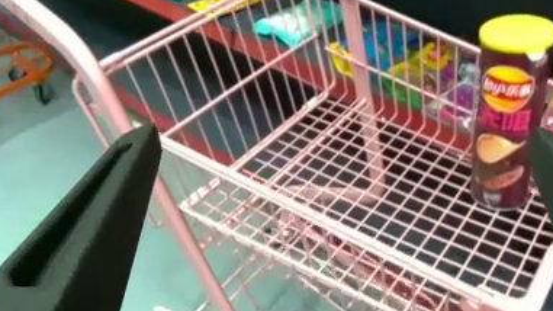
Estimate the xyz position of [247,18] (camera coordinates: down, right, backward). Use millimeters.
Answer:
(-316, -61, -1094)

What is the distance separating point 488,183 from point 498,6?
0.546 meters

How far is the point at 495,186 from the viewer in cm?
49.4

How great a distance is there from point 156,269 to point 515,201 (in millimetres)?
927

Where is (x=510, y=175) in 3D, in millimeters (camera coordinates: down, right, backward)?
(21, 250, -479)

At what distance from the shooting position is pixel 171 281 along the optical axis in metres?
1.170

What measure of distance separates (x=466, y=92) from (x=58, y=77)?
5.119 feet

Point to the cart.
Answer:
[327,185]

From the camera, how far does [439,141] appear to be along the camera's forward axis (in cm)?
77.0

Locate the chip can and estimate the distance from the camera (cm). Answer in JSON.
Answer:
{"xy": [508, 112], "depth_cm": 43.7}

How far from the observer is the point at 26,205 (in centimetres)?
142.3

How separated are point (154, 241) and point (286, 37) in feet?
2.105

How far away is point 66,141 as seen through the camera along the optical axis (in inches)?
62.82

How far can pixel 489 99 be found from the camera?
44.2cm

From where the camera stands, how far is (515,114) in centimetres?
43.5

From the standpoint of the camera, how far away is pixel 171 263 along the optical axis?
47.31 inches
